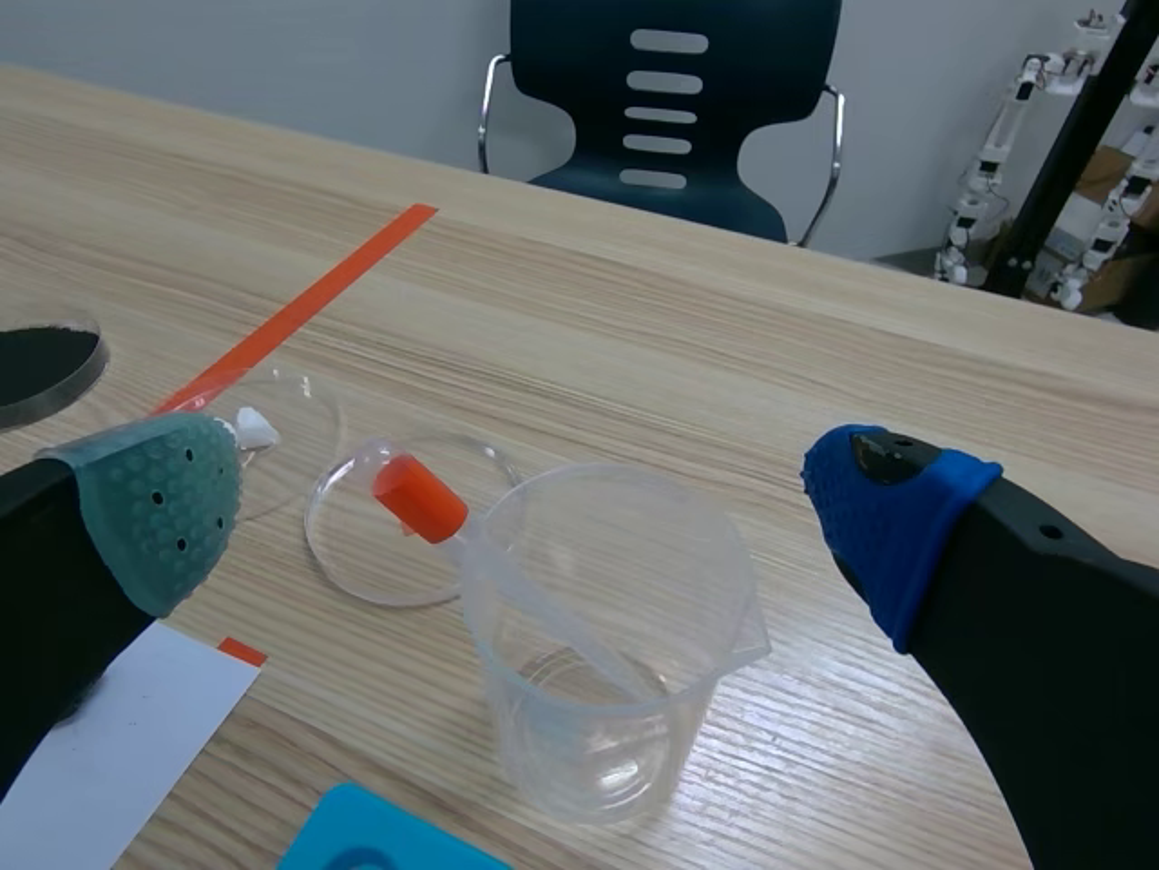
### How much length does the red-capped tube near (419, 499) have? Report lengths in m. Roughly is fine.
0.02

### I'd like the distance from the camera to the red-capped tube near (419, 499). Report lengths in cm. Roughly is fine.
16

